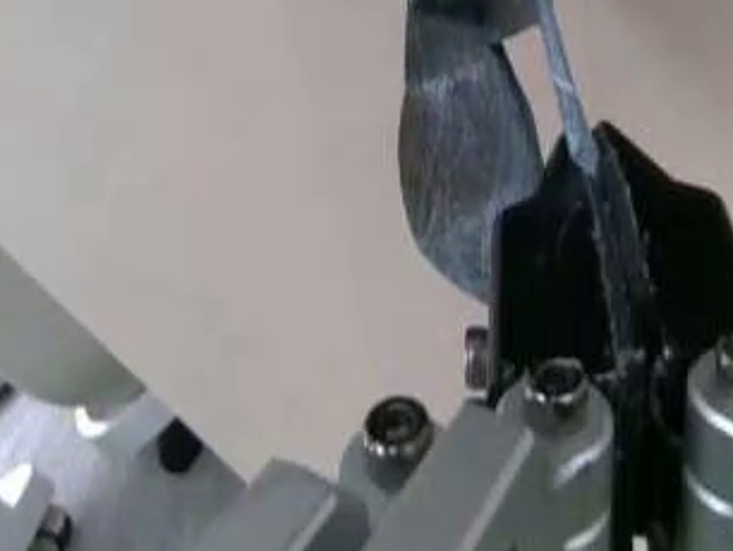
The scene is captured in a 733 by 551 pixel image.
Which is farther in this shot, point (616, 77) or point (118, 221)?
point (118, 221)

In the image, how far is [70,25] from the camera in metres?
0.475

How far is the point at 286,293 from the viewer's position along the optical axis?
1.809 feet

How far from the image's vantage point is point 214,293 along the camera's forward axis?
57.3 cm

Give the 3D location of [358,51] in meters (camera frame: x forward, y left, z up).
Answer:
(0.423, 0.004, 0.090)

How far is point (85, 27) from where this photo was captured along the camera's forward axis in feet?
1.552

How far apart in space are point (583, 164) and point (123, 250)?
19.51 inches

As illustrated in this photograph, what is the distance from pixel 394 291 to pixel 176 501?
72.9 cm

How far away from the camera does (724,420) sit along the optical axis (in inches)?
3.41

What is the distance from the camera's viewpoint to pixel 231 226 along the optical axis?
1.737 feet

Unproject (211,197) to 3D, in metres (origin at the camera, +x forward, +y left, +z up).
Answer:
(0.521, 0.095, 0.038)

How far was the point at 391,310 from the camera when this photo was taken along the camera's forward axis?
529 mm

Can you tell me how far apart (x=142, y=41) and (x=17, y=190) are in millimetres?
161

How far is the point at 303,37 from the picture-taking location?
0.429 metres

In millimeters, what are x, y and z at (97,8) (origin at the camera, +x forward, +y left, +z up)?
(463, 148, 113)

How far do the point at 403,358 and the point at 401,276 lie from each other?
5.9 cm

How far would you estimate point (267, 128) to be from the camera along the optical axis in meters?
0.473

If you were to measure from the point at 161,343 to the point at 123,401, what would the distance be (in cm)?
52.0

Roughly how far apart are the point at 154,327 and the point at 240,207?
0.138 meters
